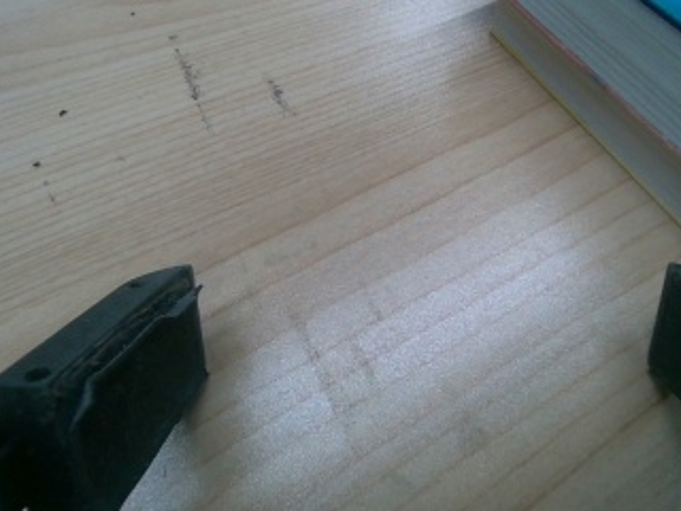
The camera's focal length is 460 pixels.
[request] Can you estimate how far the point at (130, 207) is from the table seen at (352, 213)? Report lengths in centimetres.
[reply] ~5.6 centimetres
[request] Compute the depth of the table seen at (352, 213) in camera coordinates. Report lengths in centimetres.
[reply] ~11.4 centimetres
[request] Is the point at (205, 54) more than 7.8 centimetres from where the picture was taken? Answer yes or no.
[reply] yes
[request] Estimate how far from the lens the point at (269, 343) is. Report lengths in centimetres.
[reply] ~10.1 centimetres
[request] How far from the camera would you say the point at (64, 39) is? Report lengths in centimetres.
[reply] ~15.0 centimetres
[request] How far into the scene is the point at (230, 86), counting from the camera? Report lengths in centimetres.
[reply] ~13.6 centimetres
